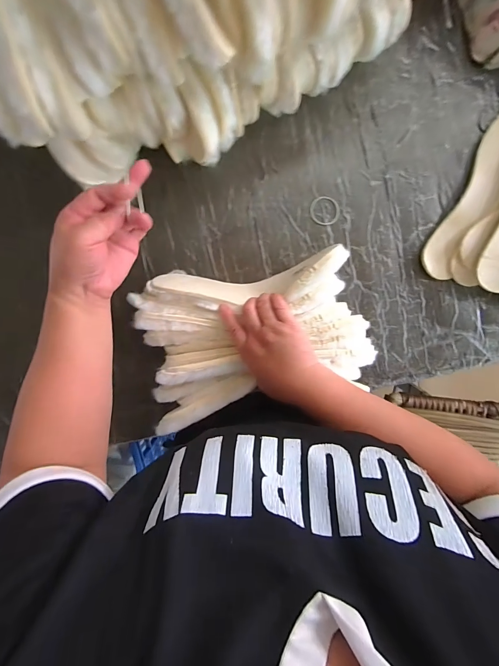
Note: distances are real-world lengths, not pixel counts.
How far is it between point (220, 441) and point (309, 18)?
15.57 inches

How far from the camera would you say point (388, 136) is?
45.8cm

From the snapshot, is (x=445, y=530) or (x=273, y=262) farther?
(x=273, y=262)

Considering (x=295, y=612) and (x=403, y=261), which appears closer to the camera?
(x=295, y=612)

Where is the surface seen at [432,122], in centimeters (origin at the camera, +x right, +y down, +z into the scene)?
(26.3, -30.1, 45.4)

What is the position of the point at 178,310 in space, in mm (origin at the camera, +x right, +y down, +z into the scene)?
(-99, -31, 439)

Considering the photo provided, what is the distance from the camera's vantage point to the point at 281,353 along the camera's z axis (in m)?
0.375

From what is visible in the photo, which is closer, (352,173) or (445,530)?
(445,530)

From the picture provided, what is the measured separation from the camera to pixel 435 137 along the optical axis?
45.6cm

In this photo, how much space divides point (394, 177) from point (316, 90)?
0.534ft

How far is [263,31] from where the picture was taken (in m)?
0.274

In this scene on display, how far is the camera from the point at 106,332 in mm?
363

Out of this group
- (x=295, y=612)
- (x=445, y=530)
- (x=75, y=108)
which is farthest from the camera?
(x=75, y=108)

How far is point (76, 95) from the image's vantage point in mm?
289

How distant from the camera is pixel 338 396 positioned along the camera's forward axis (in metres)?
0.347

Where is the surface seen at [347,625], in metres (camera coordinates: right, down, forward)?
(0.052, 0.154, 0.167)

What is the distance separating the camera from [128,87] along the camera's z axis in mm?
314

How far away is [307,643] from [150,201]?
51.0cm

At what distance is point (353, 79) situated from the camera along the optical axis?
44.6 centimetres

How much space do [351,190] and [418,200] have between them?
0.330 ft

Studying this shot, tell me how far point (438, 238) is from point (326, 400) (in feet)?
1.013

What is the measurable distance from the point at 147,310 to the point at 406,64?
50.0 centimetres

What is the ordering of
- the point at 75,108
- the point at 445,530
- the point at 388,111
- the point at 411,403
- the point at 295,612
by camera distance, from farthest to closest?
the point at 411,403
the point at 388,111
the point at 75,108
the point at 445,530
the point at 295,612
